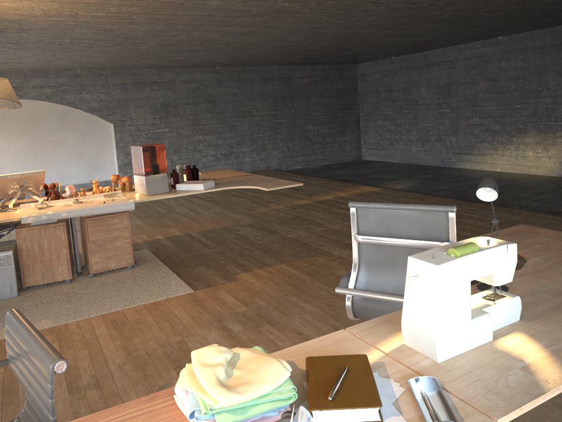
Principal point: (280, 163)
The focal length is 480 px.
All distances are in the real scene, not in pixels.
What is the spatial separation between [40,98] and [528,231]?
940 cm

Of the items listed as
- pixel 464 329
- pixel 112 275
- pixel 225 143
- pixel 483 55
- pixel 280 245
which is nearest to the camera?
pixel 464 329

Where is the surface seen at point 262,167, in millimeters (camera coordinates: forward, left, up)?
(11944, 453, -85)

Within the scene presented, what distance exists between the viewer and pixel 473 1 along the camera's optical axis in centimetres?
560

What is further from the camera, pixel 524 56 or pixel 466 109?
pixel 466 109

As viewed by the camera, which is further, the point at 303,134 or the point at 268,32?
the point at 303,134

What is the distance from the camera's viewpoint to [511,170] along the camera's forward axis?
938 centimetres

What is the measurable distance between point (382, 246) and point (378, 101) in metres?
10.9

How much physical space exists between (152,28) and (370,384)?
18.2ft

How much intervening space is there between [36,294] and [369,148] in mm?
10104

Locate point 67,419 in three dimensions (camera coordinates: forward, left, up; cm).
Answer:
(236, 104, -125)

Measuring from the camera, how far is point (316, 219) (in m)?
6.23

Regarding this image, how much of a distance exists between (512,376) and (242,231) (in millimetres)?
4805

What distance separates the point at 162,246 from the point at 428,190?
4643 mm

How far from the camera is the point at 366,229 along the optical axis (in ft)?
6.77

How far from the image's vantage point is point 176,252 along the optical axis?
5.16m

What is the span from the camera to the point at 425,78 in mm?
11046

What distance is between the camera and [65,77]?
31.8ft

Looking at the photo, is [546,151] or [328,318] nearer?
[328,318]

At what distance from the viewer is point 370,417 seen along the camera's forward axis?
1045mm

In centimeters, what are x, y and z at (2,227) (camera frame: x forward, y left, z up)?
(464, 267, -61)

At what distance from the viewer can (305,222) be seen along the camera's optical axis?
612cm

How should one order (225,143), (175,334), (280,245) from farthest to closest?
1. (225,143)
2. (280,245)
3. (175,334)
